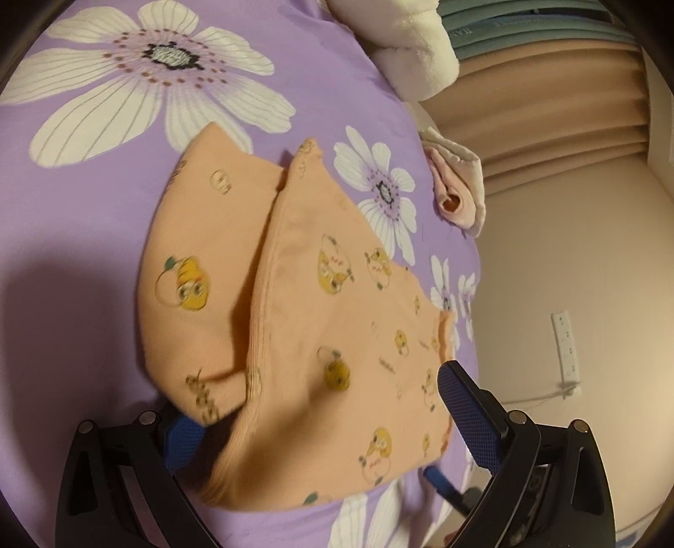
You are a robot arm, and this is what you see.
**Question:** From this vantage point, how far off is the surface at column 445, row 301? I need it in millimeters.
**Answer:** About 526 mm

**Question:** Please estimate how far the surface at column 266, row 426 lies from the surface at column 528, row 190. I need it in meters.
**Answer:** About 1.835 m

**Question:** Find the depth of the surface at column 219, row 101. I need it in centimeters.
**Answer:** About 13.7 cm

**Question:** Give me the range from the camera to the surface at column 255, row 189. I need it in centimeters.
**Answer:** About 13.6 cm

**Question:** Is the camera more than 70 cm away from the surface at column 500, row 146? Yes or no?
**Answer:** Yes

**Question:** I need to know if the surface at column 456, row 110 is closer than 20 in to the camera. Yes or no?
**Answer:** No

